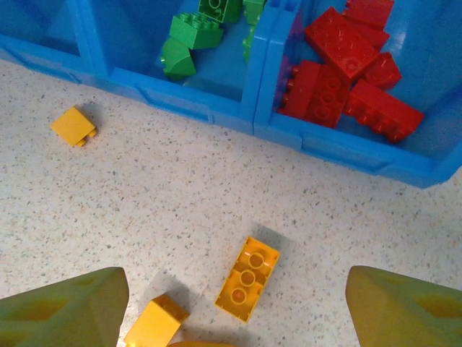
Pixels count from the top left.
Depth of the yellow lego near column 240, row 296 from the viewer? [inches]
9.2in
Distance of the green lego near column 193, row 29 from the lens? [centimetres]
27.3cm
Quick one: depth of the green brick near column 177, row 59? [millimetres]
288mm
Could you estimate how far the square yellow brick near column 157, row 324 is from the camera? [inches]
8.8in
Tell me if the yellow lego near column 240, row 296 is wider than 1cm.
yes
